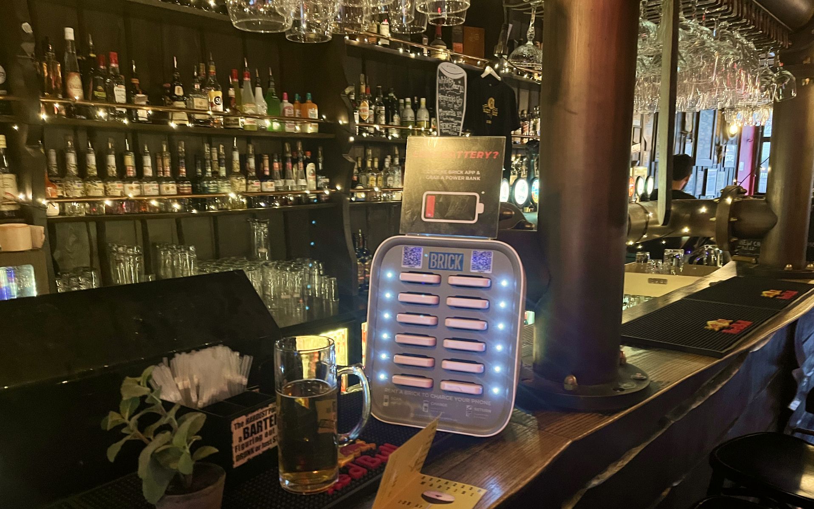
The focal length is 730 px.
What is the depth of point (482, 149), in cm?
132.6
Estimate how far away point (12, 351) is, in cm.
113.1
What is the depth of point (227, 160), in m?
3.024
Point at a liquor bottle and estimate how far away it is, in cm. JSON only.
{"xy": [72, 74], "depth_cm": 242.9}
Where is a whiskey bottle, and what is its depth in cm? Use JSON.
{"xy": [116, 88], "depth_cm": 248.9}
